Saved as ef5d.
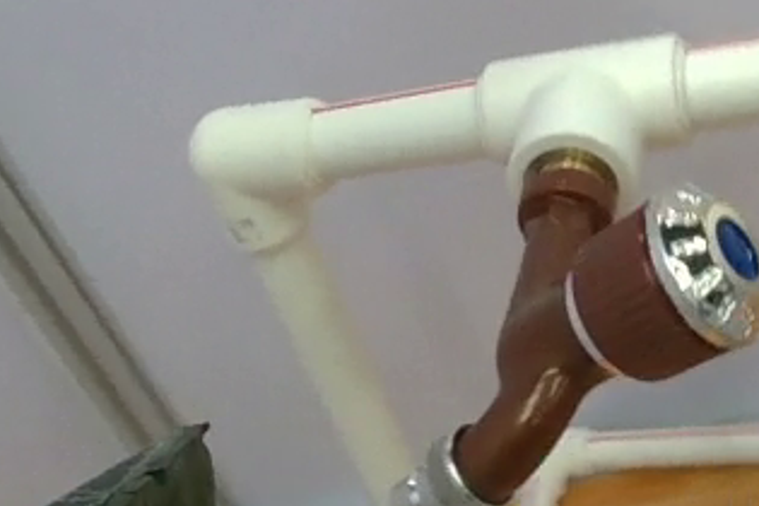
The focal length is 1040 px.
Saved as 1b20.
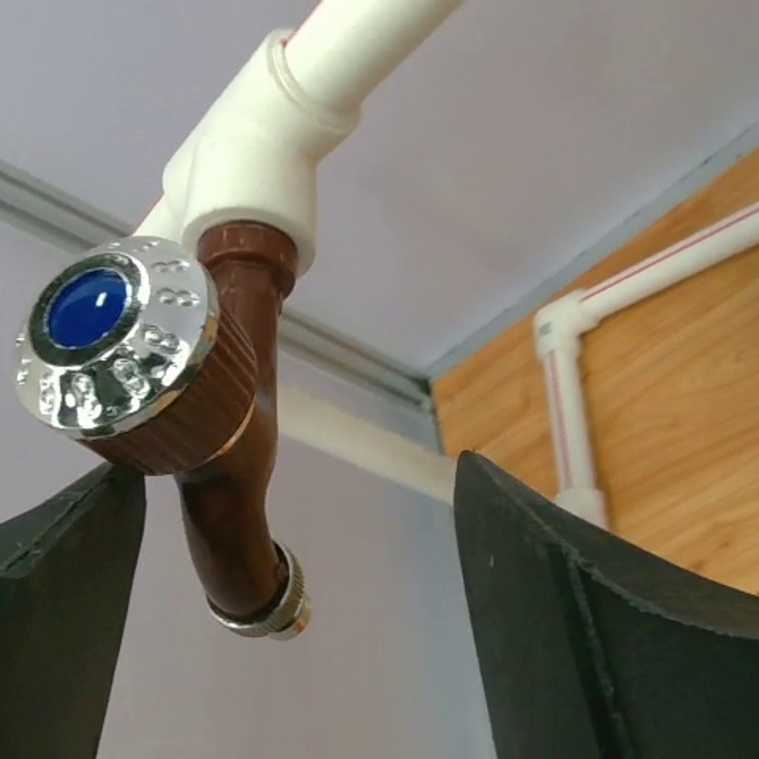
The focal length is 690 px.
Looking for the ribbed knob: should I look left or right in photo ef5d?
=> right
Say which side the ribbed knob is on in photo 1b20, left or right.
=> left
